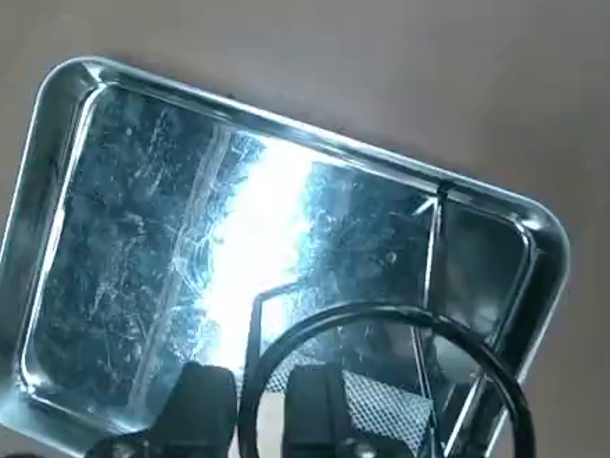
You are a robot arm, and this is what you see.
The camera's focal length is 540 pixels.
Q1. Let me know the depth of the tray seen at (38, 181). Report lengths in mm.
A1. The tray seen at (38, 181) sits about 276 mm away.

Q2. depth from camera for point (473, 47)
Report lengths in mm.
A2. I'd say 247 mm.

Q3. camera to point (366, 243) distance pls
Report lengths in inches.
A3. I'd estimate 10.5 in.

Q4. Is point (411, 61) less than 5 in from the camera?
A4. no

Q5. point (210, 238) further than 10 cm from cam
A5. yes

